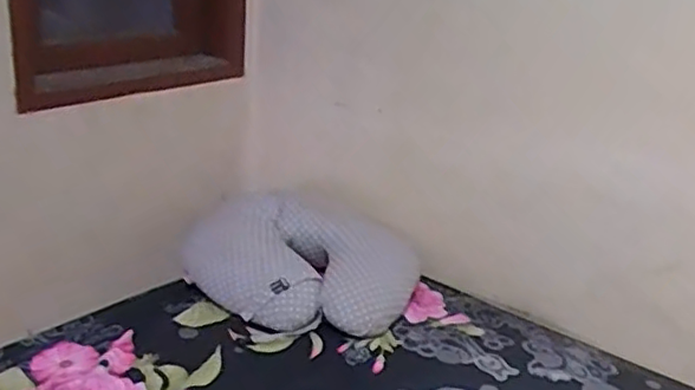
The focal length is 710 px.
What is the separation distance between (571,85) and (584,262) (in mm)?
387

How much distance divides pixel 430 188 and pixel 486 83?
0.272 meters

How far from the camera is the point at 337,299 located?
1.392 metres

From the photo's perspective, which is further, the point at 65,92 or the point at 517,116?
the point at 517,116

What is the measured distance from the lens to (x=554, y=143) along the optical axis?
1577mm

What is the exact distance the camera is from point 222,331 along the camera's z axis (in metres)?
1.345

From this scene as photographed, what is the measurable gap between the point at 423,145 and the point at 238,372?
2.320ft

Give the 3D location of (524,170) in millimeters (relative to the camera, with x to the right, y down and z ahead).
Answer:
(400, -55, 1617)

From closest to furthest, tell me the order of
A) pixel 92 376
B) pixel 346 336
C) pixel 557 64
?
pixel 92 376 < pixel 346 336 < pixel 557 64

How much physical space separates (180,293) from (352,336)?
36.2 cm

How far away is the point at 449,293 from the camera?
1569mm

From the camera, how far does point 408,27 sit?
5.021 ft

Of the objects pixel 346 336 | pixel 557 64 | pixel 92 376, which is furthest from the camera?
pixel 557 64

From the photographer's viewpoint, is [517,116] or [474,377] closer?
[474,377]

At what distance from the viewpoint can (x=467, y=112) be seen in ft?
5.381

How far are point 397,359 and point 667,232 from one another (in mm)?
627

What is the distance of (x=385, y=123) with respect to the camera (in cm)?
166.5

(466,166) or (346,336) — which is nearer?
(346,336)

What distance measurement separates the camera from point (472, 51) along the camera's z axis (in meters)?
1.571

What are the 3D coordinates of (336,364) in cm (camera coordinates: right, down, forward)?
(-2.0, 30.9, 130.0)

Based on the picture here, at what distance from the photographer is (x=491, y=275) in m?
1.608

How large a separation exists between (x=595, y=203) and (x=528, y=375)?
1.435 feet

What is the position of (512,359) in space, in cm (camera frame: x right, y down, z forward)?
(31.3, 31.3, 135.3)
